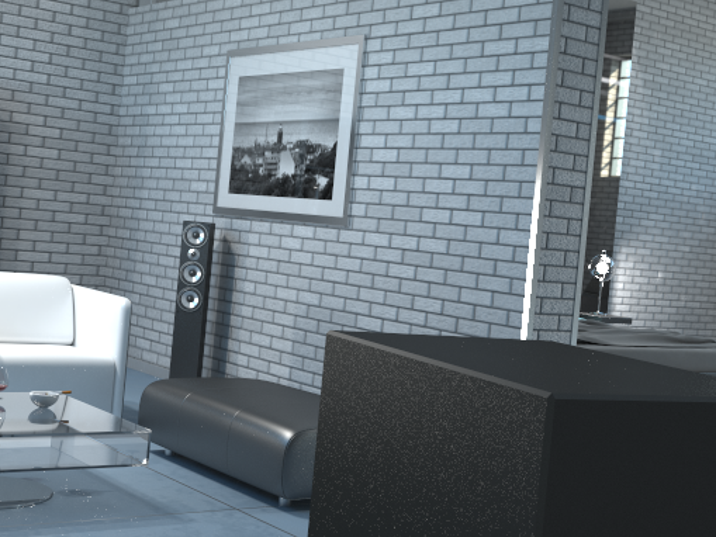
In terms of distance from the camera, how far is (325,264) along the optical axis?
676 centimetres

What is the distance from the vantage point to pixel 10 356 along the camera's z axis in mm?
5823

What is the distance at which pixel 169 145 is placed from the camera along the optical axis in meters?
8.39

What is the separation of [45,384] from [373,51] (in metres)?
2.33

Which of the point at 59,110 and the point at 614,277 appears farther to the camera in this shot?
the point at 614,277

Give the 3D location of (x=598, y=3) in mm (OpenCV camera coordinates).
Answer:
(1075, -1187, 5499)

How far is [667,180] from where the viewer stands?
12.4m

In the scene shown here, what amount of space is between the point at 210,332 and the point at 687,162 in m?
6.55

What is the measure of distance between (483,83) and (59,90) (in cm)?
407

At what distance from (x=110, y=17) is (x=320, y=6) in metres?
2.56

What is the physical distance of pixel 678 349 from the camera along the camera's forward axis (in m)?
9.10

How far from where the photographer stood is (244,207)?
7496 mm

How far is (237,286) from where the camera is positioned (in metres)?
7.54

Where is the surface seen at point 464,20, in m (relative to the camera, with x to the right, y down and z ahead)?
(0.51, -1.18, 5.89)

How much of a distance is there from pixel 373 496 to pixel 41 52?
851 centimetres

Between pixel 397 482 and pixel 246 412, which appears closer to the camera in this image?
pixel 397 482

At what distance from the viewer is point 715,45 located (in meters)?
12.6

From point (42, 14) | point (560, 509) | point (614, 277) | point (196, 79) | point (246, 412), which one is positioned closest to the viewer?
point (560, 509)

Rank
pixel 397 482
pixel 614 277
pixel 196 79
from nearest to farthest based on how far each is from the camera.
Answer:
pixel 397 482, pixel 196 79, pixel 614 277

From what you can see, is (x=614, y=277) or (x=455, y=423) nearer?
(x=455, y=423)

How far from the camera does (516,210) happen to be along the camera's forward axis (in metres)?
5.51

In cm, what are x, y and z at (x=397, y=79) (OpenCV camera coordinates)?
(20, -96, 632)

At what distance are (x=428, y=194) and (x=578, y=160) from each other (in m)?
0.85
